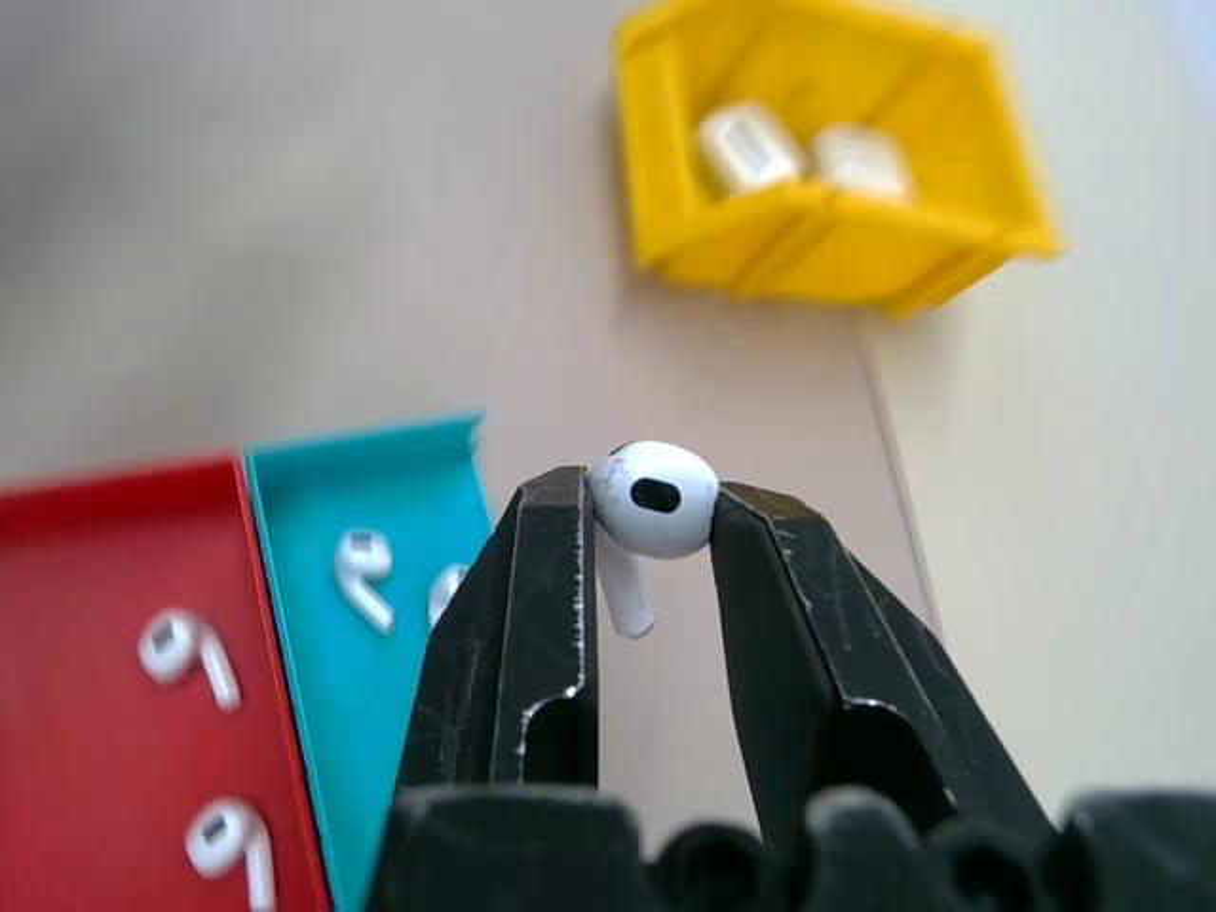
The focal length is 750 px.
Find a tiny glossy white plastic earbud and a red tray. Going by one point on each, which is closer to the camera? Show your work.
Tiny glossy white plastic earbud: pixel (365, 555), depth ≈ 21.6 cm
Red tray: pixel (111, 755), depth ≈ 18.7 cm
Compare the depths: 18.7 < 21.6
Closer: red tray
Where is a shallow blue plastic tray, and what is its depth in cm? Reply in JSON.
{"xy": [403, 483], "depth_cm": 22.9}
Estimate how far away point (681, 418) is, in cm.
27.6
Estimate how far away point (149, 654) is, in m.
0.19
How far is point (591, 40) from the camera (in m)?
0.31
